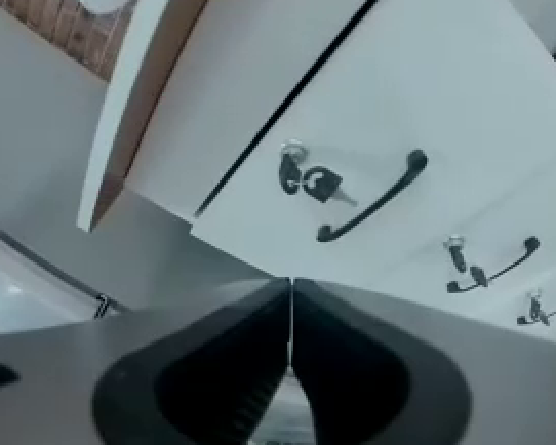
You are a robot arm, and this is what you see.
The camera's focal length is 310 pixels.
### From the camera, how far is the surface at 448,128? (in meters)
Close to 0.183 m.

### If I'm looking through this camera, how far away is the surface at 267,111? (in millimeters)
About 211 mm from the camera.

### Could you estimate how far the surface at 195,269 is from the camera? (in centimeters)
It's about 62.3 cm away.

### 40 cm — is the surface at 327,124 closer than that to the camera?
Yes.

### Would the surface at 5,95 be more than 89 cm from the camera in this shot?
No.

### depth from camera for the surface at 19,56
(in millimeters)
About 583 mm.

